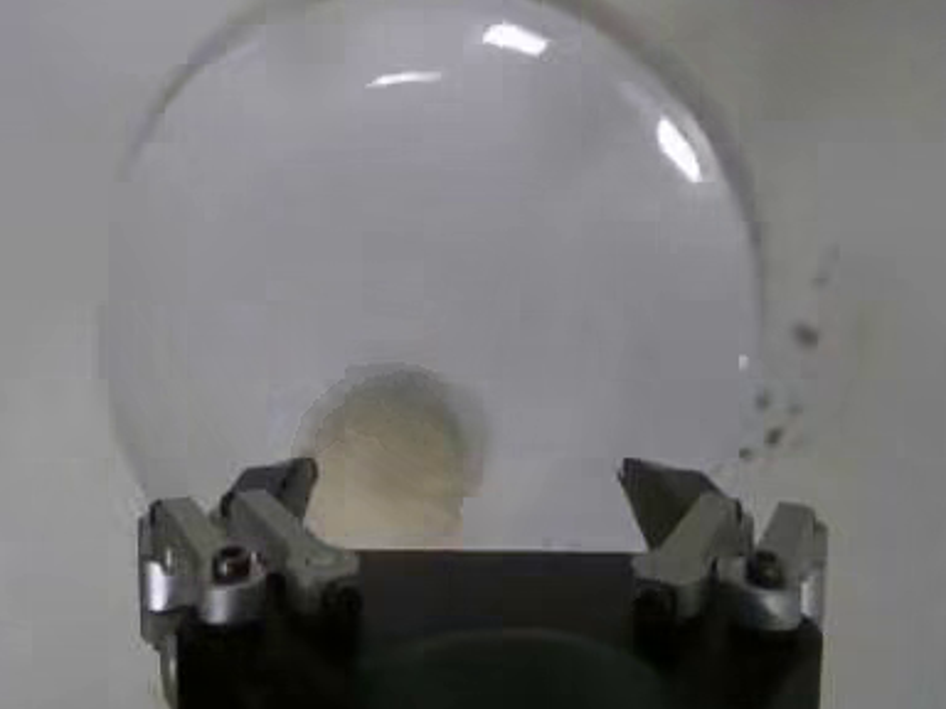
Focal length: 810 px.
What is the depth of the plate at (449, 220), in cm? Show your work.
True size ~ 30.5 cm
Edge pixels: (112, 260), (755, 267)
Apparent size = sqrt((755 - 112)**2 + (267 - 260)**2) = 643 px
Depth = focal length * true size / apparent size = 810 * 30.5 / 643 = 38.4 cm
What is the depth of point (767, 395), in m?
0.413
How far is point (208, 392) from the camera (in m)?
0.381
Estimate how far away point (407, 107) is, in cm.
38.4
